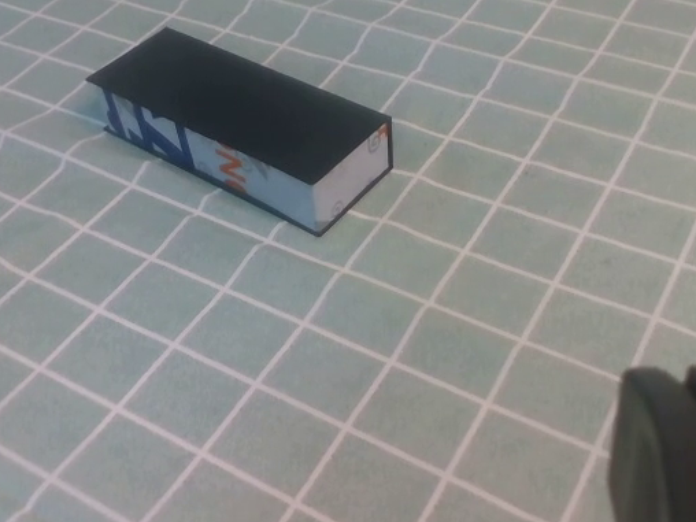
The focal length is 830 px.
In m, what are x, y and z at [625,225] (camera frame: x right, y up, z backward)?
(0.149, 0.019, -0.447)

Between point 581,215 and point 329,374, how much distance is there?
0.170 m

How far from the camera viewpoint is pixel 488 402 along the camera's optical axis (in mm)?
373

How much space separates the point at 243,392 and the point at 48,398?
9.3 cm

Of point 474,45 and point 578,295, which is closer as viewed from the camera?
point 578,295

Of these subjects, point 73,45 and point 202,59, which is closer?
point 202,59

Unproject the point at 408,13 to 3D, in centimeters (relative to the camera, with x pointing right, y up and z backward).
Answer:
(4.6, 18.8, -63.5)

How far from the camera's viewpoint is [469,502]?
339mm

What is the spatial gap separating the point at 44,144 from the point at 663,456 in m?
0.524

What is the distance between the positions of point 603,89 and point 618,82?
0.012 m

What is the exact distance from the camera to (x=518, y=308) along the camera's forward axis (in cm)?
41.1

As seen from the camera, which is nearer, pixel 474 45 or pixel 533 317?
pixel 533 317

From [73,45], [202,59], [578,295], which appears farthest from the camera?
[73,45]

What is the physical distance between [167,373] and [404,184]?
0.178 meters

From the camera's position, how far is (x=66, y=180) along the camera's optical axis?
521 mm

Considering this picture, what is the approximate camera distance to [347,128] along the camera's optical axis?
467mm

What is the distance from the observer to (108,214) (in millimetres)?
492

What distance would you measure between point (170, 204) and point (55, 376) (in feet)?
0.422

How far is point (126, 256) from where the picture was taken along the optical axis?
18.25 inches

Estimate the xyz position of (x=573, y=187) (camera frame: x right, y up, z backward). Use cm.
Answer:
(12.8, 4.2, -47.3)

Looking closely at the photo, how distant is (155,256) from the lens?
461 mm

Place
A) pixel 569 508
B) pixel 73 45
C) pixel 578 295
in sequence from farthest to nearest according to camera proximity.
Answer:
pixel 73 45
pixel 578 295
pixel 569 508

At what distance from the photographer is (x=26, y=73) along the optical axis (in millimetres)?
623
